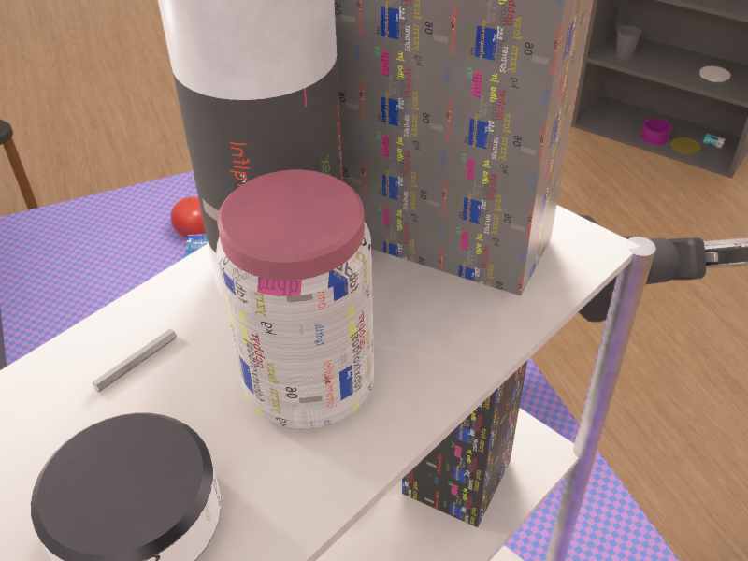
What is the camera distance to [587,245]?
22.01 inches

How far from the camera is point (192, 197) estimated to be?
51.03 inches

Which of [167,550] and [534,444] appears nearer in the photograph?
[167,550]

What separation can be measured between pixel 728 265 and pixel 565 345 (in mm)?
1087

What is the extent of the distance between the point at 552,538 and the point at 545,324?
15.53 inches

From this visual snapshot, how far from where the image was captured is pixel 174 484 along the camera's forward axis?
38.6 centimetres

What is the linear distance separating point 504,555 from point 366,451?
0.53 metres

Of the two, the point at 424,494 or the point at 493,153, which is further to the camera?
the point at 424,494

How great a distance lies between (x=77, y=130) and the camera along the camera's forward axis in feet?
9.65

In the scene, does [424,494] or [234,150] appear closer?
[234,150]

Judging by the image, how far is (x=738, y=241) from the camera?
1.08m

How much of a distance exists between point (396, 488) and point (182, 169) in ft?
7.32

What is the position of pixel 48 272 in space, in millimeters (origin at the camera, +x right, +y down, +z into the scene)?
(-503, -12, 1267)

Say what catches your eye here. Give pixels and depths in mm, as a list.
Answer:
- jar (298, 295): 376 mm

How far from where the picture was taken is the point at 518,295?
0.52 meters

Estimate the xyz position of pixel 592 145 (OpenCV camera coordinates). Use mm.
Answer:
(751, -465, 2821)

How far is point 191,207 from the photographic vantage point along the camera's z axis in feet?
4.20

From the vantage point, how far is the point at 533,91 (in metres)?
0.43
